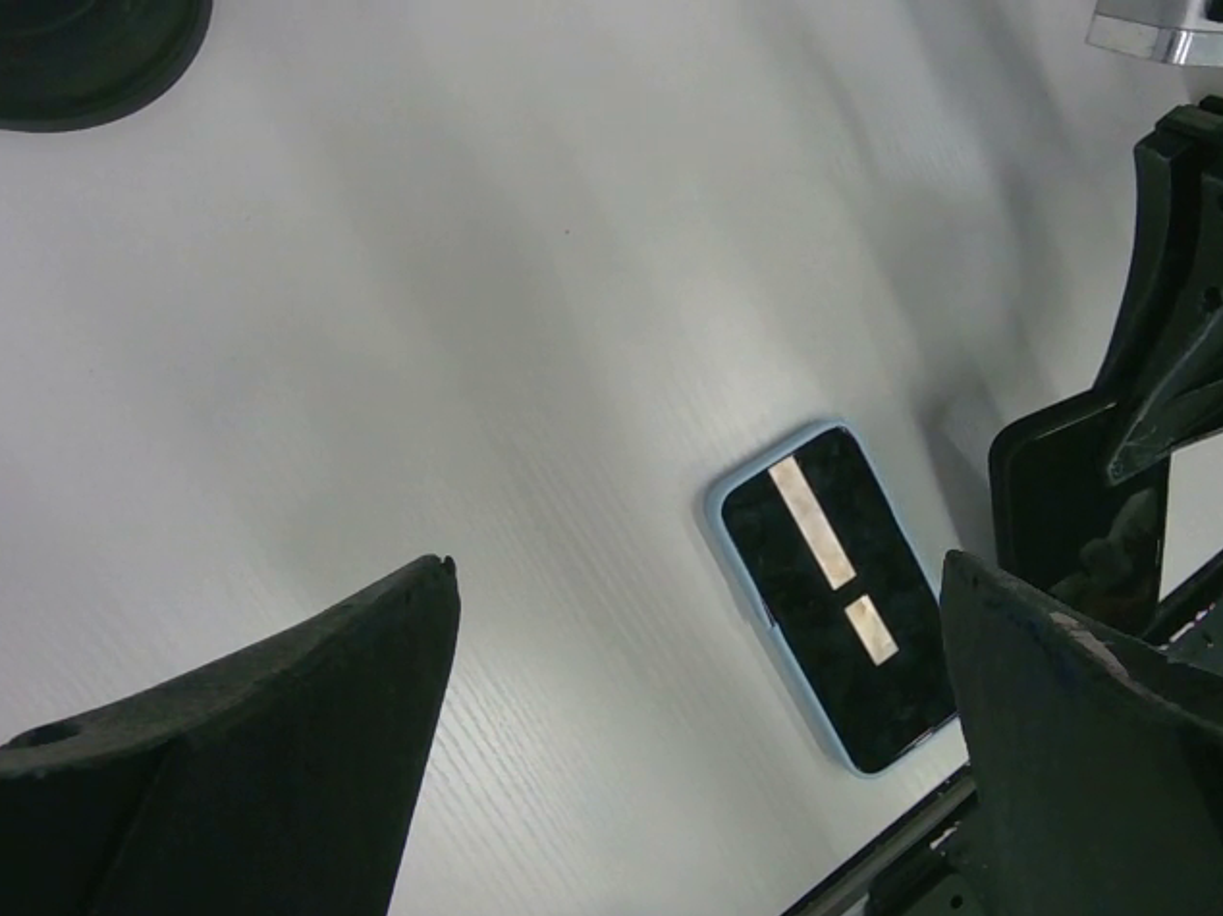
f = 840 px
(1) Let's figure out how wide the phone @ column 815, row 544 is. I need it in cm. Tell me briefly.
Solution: For the phone @ column 815, row 544, the width is 7.5 centimeters.
